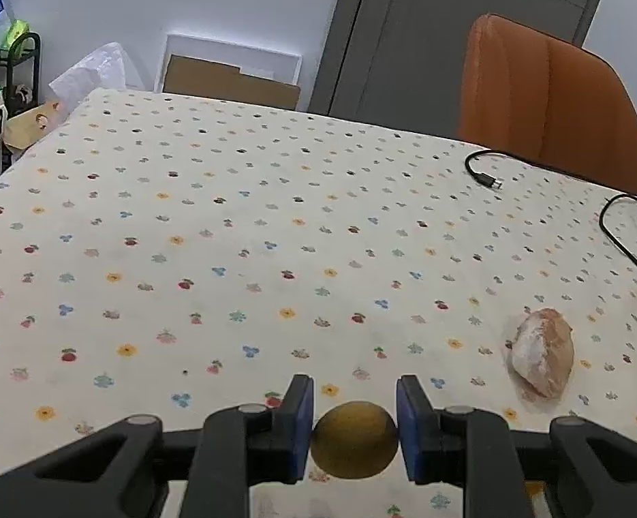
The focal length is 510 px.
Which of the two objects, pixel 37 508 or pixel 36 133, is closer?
pixel 37 508

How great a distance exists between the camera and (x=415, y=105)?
67.00 inches

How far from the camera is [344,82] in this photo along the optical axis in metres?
1.646

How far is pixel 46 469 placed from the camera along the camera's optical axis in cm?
7.4

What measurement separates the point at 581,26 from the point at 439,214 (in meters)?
1.648

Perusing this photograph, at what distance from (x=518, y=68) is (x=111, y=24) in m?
1.396

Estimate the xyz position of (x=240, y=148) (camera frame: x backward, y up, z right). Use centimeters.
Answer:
(-40.2, 8.9, -6.4)

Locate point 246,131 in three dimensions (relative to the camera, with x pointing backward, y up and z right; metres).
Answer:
(-0.433, 0.111, -0.064)

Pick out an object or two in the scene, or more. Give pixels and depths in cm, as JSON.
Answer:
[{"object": "round yellow-brown fruit", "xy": [355, 443], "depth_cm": 12.2}]

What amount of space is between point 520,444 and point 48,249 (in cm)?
24.4

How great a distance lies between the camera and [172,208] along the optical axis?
305mm

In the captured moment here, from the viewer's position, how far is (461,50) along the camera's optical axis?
159.4 centimetres

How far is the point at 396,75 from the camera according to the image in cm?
163.7

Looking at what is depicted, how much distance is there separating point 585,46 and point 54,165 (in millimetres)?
1822

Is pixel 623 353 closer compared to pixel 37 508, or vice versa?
pixel 37 508

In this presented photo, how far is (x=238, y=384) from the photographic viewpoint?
0.677 ft

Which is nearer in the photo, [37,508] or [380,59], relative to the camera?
[37,508]

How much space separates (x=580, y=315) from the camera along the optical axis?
1.007ft
